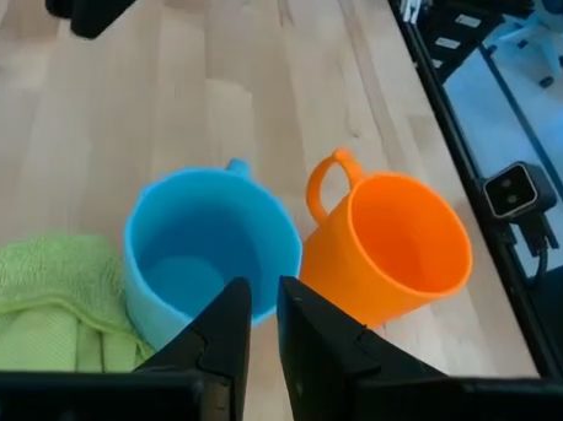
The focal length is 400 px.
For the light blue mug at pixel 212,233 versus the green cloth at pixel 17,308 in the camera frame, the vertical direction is up.
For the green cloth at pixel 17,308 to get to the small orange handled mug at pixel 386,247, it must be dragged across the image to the right.
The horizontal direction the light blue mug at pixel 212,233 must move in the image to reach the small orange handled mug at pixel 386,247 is right.
